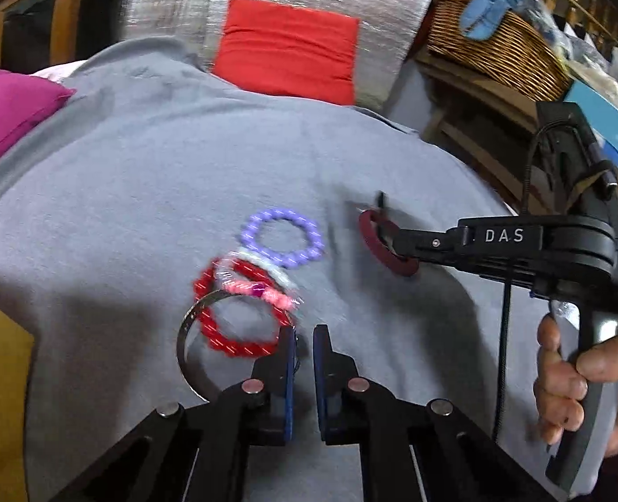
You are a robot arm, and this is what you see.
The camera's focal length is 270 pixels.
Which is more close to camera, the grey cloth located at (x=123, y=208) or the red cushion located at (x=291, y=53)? grey cloth
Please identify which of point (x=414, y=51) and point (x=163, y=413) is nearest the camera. point (x=163, y=413)
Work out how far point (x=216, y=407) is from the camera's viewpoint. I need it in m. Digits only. 0.066
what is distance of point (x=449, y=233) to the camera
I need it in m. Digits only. 0.149
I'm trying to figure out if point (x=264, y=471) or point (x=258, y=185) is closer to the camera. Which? point (x=264, y=471)
